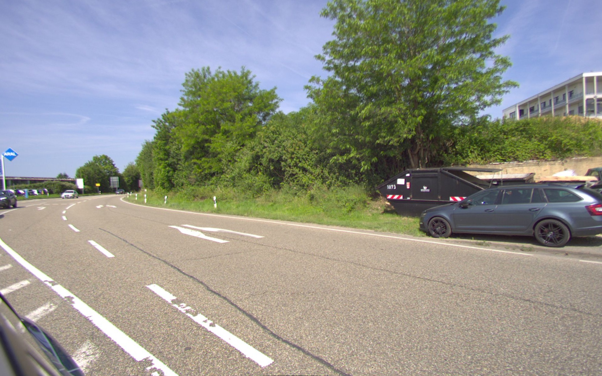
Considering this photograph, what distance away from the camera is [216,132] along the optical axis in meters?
28.6

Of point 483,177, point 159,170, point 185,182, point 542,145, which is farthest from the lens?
point 159,170

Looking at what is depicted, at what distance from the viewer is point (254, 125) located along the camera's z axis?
90.4ft

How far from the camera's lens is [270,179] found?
22.1 metres

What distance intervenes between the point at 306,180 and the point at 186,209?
9.82 metres

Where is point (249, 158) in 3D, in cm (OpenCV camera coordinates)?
(-378, -222, 2516)

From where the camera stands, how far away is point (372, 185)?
1673 cm

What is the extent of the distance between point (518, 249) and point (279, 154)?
562 inches

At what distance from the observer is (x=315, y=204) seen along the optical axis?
16669 millimetres

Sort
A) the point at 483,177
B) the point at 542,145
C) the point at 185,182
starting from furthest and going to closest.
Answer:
the point at 185,182 → the point at 542,145 → the point at 483,177

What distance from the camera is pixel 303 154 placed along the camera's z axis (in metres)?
19.4

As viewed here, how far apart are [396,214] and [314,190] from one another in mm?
5423

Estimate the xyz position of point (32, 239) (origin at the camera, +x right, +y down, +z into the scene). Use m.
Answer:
(-8.37, 1.62, 9.92)

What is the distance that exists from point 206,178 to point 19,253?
22133mm

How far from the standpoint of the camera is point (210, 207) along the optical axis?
825 inches

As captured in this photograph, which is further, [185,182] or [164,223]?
[185,182]

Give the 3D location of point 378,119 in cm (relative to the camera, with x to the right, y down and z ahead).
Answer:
(367, -294, 1397)

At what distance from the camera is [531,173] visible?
42.6 feet

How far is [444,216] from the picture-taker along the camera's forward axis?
30.4 feet

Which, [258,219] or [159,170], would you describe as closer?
[258,219]

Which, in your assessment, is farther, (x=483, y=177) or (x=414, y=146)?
(x=414, y=146)

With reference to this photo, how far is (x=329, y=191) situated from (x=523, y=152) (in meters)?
9.89

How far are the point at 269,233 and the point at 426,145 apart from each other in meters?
9.63
